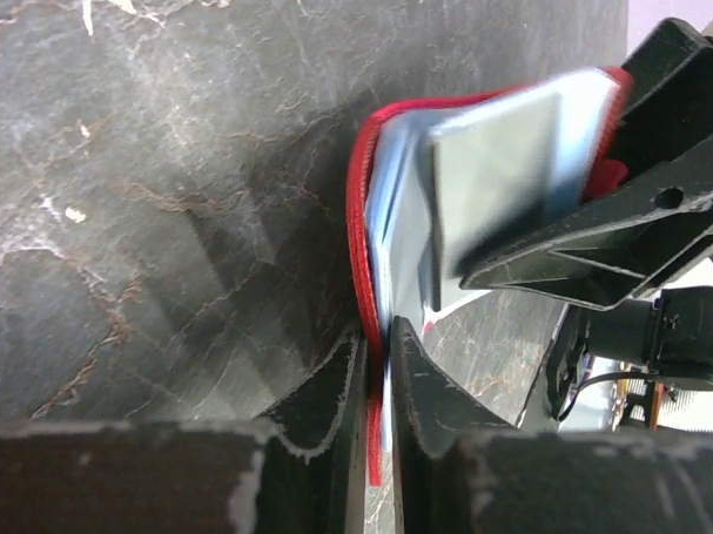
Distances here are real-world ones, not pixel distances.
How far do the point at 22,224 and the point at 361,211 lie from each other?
2.85 inches

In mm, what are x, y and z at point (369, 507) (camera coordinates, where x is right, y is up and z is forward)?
(5, -98, 206)

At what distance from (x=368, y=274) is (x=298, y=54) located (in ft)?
0.208

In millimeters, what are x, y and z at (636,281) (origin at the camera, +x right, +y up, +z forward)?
(118, -6, 207)

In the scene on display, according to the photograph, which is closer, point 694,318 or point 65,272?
point 65,272

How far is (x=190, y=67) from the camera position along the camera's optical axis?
0.371 ft

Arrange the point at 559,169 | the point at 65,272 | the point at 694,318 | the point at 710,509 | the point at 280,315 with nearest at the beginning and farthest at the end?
the point at 710,509 < the point at 65,272 < the point at 280,315 < the point at 559,169 < the point at 694,318

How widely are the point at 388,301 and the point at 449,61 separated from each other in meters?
0.126

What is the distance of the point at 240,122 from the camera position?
0.415ft

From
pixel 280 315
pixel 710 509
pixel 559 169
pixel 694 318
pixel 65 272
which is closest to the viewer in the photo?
pixel 710 509

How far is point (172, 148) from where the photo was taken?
0.368 feet

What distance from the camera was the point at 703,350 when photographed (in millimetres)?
399

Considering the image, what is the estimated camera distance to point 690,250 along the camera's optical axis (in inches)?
7.81

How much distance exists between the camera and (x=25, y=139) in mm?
90

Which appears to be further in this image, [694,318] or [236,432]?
[694,318]

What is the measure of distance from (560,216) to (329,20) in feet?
0.380

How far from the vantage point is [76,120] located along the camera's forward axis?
0.096 metres

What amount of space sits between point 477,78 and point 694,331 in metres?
0.319

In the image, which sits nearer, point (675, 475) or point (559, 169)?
point (675, 475)

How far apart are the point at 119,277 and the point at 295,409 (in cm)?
5.0

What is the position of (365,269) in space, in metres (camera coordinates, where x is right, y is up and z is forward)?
(0.003, -0.001, 0.131)

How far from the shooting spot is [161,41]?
107 mm

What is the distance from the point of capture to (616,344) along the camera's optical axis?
461 millimetres
